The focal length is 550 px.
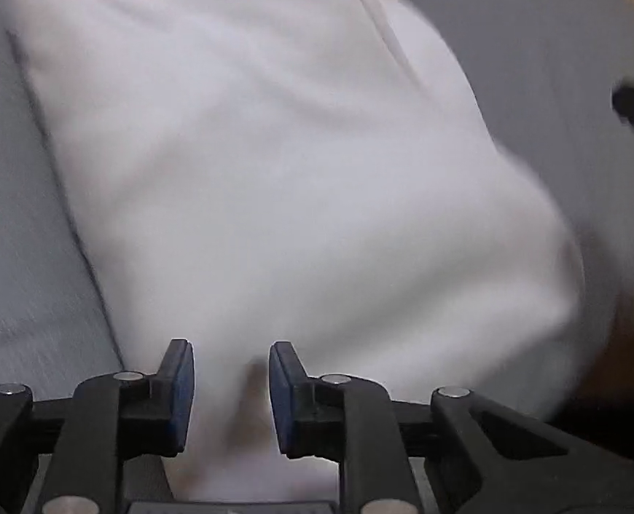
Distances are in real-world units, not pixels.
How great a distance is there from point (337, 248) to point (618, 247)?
315mm

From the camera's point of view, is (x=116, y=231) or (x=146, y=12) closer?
(x=116, y=231)

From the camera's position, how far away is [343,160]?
0.631 ft

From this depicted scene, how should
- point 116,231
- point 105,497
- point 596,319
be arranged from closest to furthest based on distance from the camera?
point 105,497 < point 116,231 < point 596,319

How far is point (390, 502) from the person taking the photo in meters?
0.07

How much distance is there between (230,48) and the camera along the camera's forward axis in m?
0.20

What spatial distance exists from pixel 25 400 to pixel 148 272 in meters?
0.08

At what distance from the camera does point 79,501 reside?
0.06m

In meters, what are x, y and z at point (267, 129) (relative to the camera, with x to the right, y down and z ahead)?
(-0.017, -0.045, 0.187)

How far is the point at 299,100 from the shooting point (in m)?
0.20

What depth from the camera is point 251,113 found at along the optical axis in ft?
0.61

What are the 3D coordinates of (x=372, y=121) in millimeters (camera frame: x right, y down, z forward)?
(23, -54, 210)

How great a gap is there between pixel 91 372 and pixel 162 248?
0.06m

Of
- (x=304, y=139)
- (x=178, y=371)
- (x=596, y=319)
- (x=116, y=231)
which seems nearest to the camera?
(x=178, y=371)

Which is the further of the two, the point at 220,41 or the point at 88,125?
the point at 220,41

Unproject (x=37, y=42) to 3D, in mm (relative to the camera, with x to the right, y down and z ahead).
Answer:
(-110, -86, 182)

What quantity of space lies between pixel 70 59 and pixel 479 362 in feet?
0.63

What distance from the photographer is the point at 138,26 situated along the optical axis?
189 mm

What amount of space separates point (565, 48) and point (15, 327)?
52.8 cm

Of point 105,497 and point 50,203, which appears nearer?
point 105,497

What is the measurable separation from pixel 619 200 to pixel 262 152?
1.200ft

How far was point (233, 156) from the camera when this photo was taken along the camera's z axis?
17.8 centimetres

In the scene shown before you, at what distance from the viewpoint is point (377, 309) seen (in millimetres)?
181
